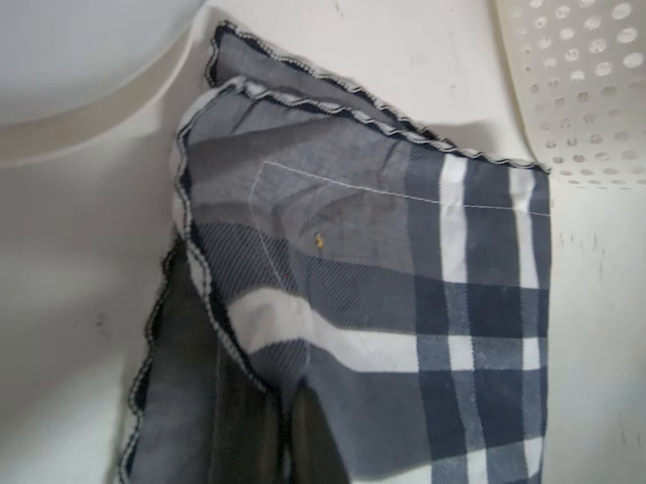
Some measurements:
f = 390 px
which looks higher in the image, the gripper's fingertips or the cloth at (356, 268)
The cloth at (356, 268).
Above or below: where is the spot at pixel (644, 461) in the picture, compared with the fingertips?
Below.
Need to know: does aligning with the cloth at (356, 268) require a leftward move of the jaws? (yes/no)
No.
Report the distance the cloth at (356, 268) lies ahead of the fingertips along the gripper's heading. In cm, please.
5.0
